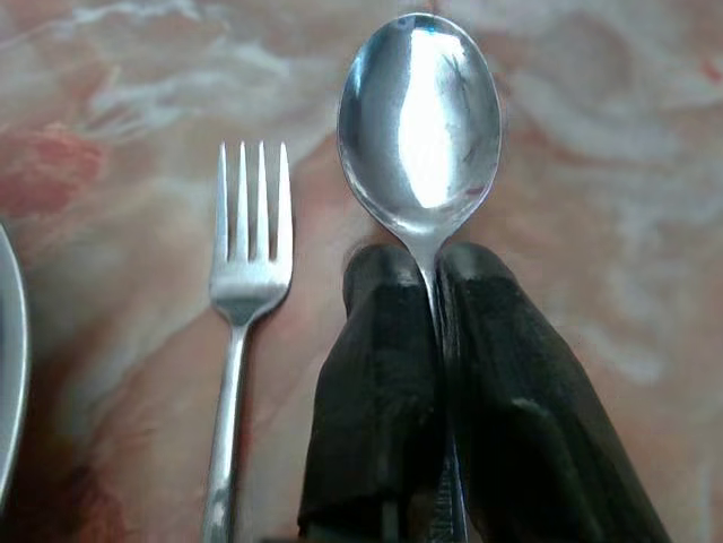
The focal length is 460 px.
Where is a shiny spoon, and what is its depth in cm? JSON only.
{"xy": [420, 108], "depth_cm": 11.7}
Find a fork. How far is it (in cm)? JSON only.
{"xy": [243, 294], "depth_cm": 12.1}
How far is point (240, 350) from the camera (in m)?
0.113
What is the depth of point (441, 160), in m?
0.118
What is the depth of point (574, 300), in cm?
13.0
